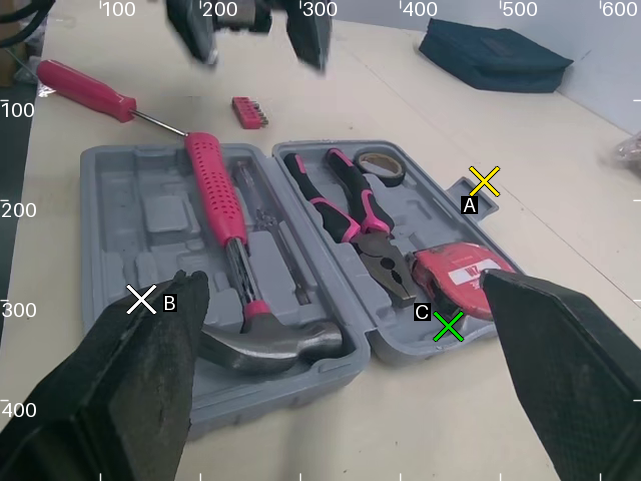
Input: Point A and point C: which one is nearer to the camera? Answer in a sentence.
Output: Of point A and point C, the lower depth value goes to point C.
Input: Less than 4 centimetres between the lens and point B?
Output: no
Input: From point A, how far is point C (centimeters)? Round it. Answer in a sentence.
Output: The direct distance between point A and point C works out to 20 centimetres.
